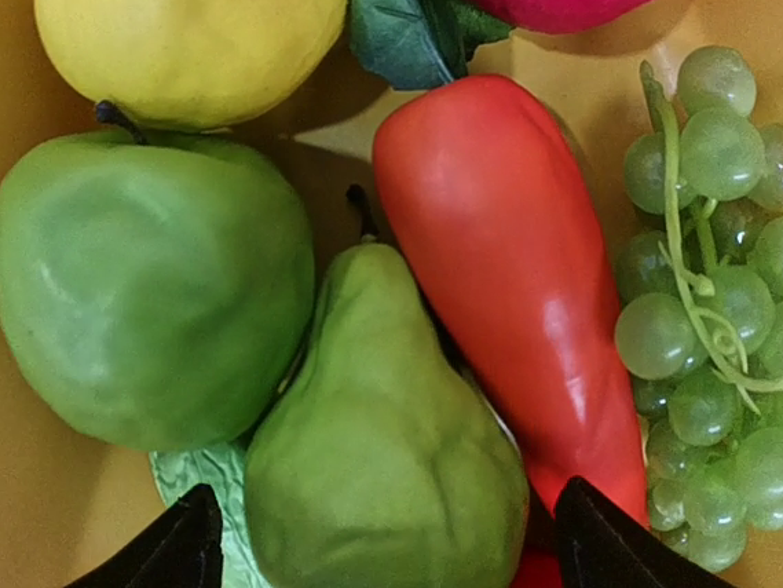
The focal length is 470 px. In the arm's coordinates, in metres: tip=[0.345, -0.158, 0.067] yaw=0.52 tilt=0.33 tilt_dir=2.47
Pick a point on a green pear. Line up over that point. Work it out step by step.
Green pear: pixel (385, 477)
Spot straight below the gripper: (390, 509)
Error right in the picture ≈ 0.001 m
Error up in the picture ≈ 0.018 m
Picture right, in the arm's axes = (cos(yaw), sin(yaw)) = (cos(0.52), sin(0.52)) = (0.868, 0.497)
Picture up, in the arm's axes = (-sin(yaw), cos(yaw)) = (-0.497, 0.868)
Move = error right · picture right + error up · picture up = 0.001 · (0.868, 0.497) + 0.018 · (-0.497, 0.868) = (-0.008, 0.016) m
Goal = tip + move = (0.345, -0.158) + (-0.008, 0.016) = (0.337, -0.142) m
Length of the move = √((-0.008)² + 0.016²) = 0.018 m
Lined up to begin with (within 0.02 m)? 0.018 < 0.02, so yes
